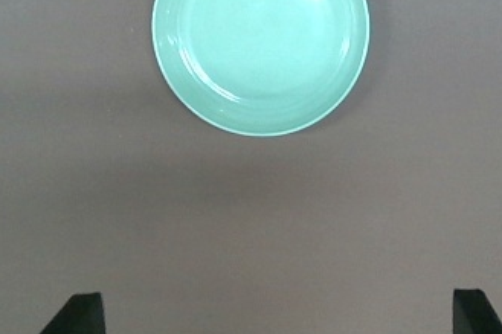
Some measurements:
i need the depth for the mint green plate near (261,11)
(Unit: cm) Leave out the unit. 55.5
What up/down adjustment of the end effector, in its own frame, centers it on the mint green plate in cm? up 8.4
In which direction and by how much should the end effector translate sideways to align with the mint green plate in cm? left 3.8
